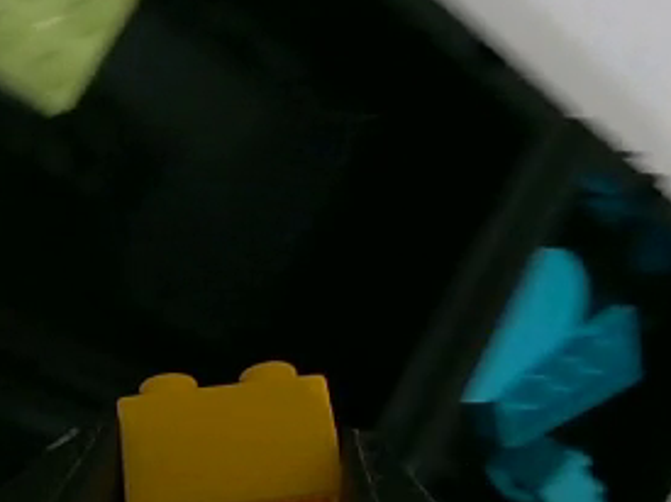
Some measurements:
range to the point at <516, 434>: 34.6 cm
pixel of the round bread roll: Not in this picture
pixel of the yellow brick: <228, 471>
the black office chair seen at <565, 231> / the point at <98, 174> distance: Not visible
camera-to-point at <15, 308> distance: 26.6 cm
